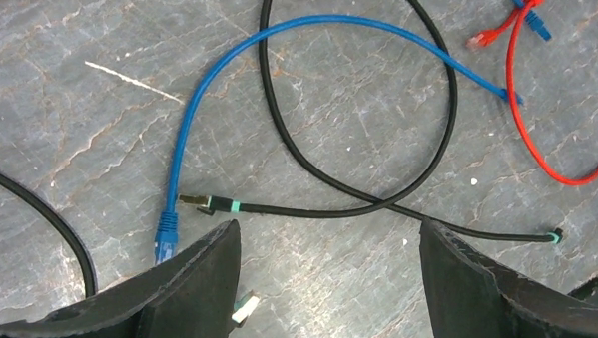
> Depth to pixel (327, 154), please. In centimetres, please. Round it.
Around 37cm.
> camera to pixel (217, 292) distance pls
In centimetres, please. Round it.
Around 12cm.
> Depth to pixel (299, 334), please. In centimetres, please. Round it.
Around 34cm.
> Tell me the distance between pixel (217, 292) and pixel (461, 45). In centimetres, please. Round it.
Around 39cm.
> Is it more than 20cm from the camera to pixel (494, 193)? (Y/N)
Y.
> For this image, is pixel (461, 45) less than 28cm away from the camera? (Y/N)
N.
